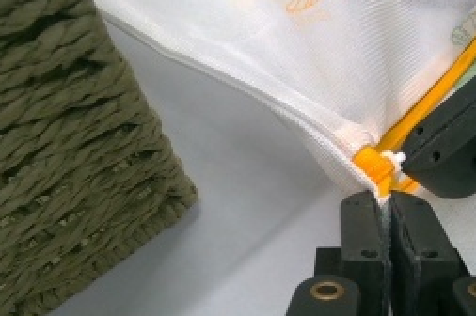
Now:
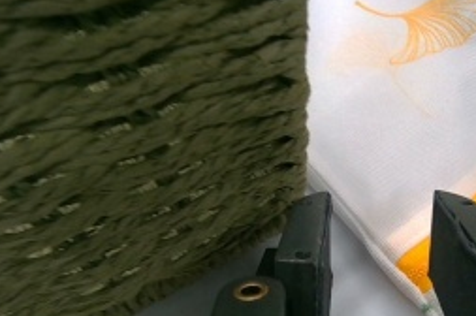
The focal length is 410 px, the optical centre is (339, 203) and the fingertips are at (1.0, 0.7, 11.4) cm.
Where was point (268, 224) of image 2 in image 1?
[153, 217]
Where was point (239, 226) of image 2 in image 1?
[116, 224]
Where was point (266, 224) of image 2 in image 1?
[150, 217]
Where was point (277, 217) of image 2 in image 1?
[161, 208]
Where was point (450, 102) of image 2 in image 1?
[354, 46]
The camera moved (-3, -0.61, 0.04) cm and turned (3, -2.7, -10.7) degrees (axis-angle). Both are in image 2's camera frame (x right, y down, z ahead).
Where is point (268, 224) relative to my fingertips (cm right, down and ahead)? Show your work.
Match in image 1: (153, 217)
Lens distortion: small
With the camera's turn undone = (153, 217) rotated by (-3, 2.7, 10.7) degrees = (174, 206)
Disparity in x = 174 - 268 = -94 px
Pixels from centre = 174 - 339 = -165 px
Depth = (focal length * move right - pixels from centre * move ahead) / disparity = (410 * (-3) - (-165) * 0.04) / (-94) = (-1230 - (-6.6)) / (-94) = -1223.4 / (-94) = 13.0 cm
Right of the camera = (x - centre x) * depth / focal length = (268 - 339) * 13.0 / 410 = -2.3 cm
Down from the camera = (y - centre y) * depth / focal length = (224 - 203) * 13.0 / 410 = 0.7 cm
Offset = (right, down, depth) - fingertips = (-2.3, 0.7, 13.0) - (1.0, 0.7, 11.4) = (-3.3, 0.0, 1.6) cm
Between the fingers? no
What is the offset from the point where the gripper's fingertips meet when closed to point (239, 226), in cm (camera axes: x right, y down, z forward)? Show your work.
Match in image 1: (116, 224)
Lens distortion: small
With the camera's turn undone = (116, 224) rotated by (-3, 2.7, 10.7) degrees = (138, 206)
Disparity in x = 138 - 239 = -101 px
Pixels from centre = 138 - 339 = -201 px
Depth = (focal length * move right - pixels from centre * move ahead) / disparity = (410 * (-3) - (-201) * 0.04) / (-101) = (-1230 - (-8.04)) / (-101) = -1221.96 / (-101) = 12.1 cm
Right of the camera = (x - centre x) * depth / focal length = (239 - 339) * 12.1 / 410 = -3.0 cm
Down from the camera = (y - centre y) * depth / focal length = (226 - 203) * 12.1 / 410 = 0.7 cm
Offset = (right, down, depth) - fingertips = (-3.0, 0.7, 12.1) - (1.0, 0.7, 11.4) = (-4.0, 0.0, 0.7) cm
Between the fingers? maybe
